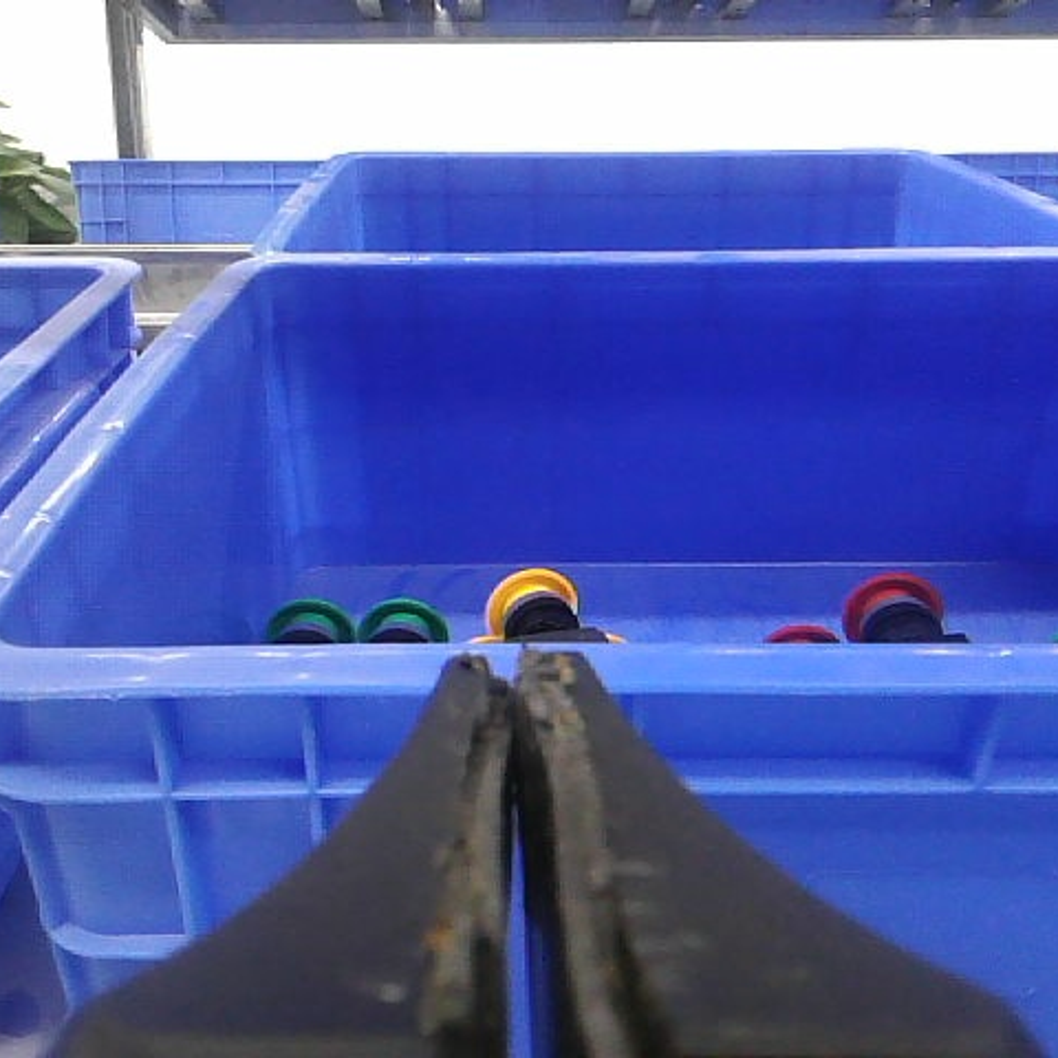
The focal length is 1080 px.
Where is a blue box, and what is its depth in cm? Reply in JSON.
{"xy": [779, 199], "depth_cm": 76.6}
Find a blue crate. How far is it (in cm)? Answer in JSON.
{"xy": [133, 199], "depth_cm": 140.5}
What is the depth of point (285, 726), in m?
0.211
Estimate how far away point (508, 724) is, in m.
0.100
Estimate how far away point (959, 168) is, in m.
0.714
